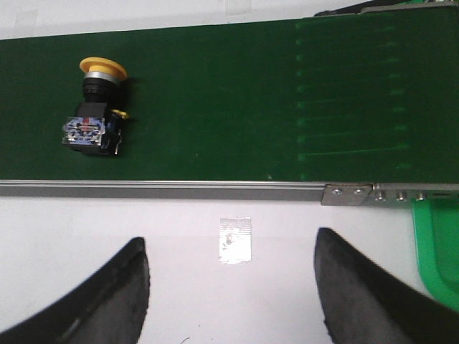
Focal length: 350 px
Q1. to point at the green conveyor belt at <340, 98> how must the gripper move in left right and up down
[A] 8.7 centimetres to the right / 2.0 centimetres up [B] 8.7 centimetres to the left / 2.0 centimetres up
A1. [A]

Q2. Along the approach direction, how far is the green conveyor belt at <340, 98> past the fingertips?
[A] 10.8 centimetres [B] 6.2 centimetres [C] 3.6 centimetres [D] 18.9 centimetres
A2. [D]

